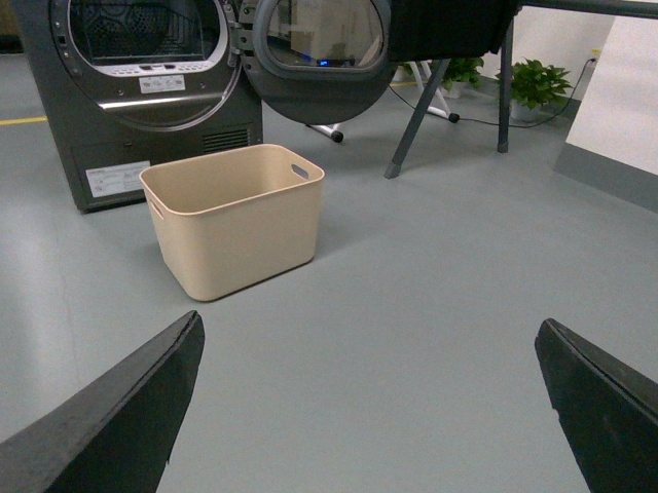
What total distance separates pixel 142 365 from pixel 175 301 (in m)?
0.899

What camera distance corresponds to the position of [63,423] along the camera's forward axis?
6.3cm

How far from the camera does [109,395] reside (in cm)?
6.9

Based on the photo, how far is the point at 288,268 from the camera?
1.036m

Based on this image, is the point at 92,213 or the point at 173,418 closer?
the point at 173,418

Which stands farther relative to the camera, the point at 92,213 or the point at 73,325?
the point at 92,213

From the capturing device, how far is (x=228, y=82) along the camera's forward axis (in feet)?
4.029

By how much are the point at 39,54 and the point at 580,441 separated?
1.274 meters

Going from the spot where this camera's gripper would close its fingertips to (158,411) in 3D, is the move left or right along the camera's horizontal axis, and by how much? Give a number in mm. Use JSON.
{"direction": "left", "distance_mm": 43}

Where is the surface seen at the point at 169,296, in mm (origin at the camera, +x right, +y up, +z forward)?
(-361, -99, 927)

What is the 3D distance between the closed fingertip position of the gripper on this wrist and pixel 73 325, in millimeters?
922

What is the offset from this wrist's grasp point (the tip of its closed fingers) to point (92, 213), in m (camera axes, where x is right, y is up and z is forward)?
(-0.709, 0.135, 1.102)

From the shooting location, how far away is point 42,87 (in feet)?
3.303

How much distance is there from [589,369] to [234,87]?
1.313 m

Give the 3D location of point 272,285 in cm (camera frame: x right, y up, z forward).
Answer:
(-13.5, -7.9, 99.6)

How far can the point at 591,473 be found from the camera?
0.084 meters

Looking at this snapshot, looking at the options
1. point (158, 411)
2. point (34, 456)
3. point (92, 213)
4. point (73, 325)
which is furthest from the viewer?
point (92, 213)

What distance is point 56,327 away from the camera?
83.6 cm

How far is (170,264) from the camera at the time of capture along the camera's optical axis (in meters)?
0.944

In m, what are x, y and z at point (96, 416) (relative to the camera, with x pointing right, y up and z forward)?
(-0.037, -0.026, 0.065)

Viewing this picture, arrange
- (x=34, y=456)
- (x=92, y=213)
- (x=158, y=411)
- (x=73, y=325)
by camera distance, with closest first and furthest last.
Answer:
(x=34, y=456), (x=158, y=411), (x=73, y=325), (x=92, y=213)

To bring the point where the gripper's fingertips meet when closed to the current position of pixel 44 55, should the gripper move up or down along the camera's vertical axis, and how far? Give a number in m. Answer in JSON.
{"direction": "up", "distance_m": 0.494}

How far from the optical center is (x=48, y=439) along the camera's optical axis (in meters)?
0.060

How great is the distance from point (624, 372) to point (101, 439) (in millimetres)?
94

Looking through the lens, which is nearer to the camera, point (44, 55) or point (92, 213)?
point (44, 55)

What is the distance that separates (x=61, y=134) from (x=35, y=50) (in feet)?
0.643

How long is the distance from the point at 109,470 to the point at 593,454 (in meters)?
0.090
